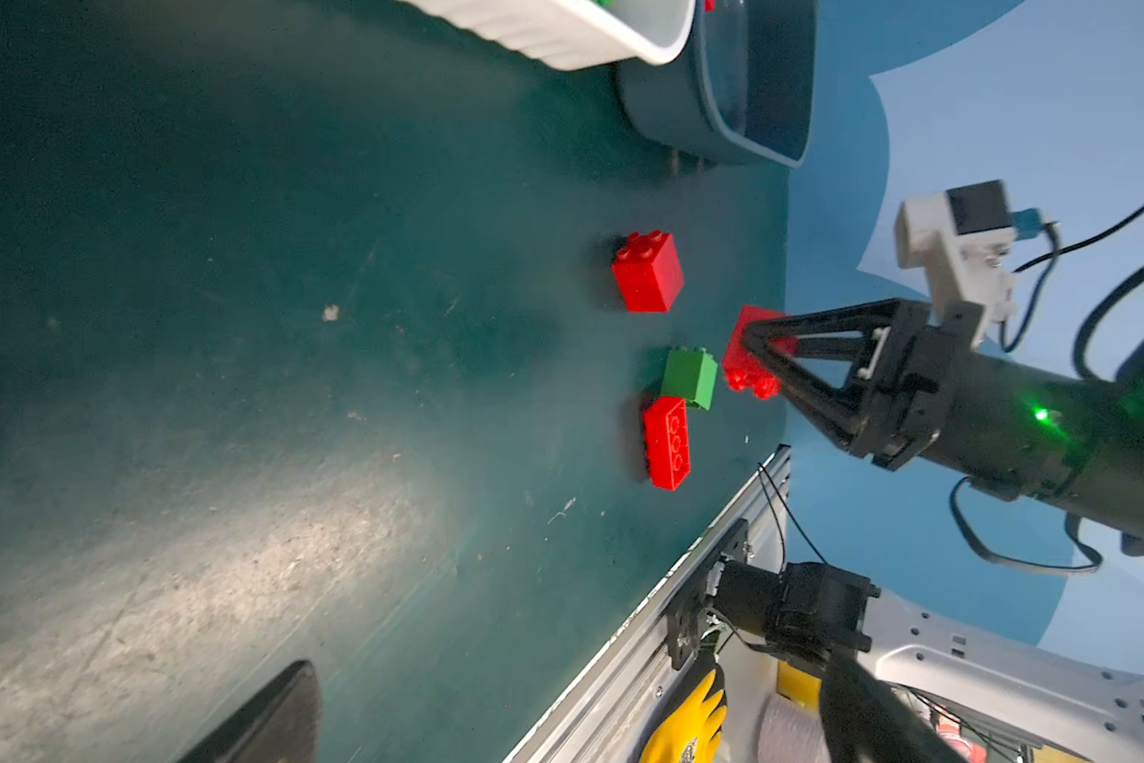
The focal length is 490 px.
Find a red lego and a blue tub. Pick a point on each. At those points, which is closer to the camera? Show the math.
Red lego: at (645, 265), depth ≈ 31.7 cm
Blue tub: at (684, 93), depth ≈ 27.9 cm
Depths: 27.9 < 31.7
Answer: blue tub
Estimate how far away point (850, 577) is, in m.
0.456
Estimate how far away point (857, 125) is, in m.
0.603
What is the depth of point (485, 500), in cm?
26.1
